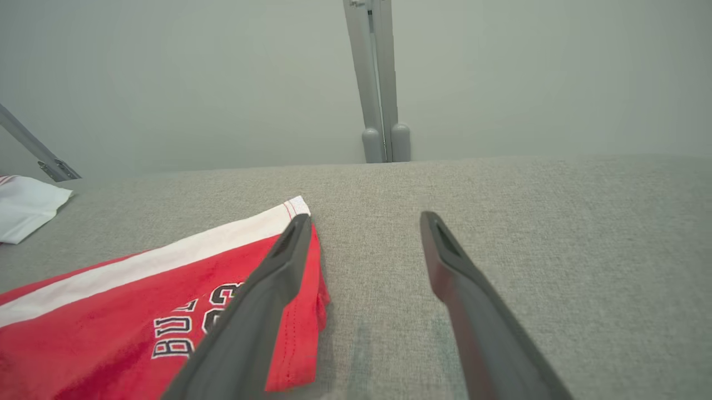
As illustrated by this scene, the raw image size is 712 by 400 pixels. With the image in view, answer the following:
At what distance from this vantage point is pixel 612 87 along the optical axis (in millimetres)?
434

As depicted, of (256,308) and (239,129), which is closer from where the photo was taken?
(256,308)

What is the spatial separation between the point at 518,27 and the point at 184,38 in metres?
0.558

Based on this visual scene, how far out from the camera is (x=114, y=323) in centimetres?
17.3

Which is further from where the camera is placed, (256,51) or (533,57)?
(256,51)

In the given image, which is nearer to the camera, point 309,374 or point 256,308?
point 256,308

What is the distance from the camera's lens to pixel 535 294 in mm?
166

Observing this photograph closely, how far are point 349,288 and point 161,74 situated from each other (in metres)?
0.604

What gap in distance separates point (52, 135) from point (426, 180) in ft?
3.278

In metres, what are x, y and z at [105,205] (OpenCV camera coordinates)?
(-0.300, 0.009, 0.320)

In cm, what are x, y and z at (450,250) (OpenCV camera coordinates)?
(3.1, 1.7, 9.0)

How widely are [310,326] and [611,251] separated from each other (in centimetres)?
20.2

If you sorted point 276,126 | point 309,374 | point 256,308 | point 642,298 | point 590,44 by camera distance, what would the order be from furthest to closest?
point 276,126 > point 590,44 > point 642,298 > point 309,374 > point 256,308

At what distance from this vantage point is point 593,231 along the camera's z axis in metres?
0.191

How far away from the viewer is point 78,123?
0.656 metres

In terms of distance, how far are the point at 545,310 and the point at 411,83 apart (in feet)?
1.410

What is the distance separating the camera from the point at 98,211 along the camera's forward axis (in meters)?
0.313

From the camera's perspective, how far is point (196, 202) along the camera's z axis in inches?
11.52

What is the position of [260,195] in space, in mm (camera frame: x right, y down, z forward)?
(-99, -3, 285)

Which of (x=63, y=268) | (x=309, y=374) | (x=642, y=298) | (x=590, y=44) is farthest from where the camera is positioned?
(x=590, y=44)

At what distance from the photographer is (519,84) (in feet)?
1.507

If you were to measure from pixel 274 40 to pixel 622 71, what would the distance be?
1.871ft

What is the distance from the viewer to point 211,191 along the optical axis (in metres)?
0.308
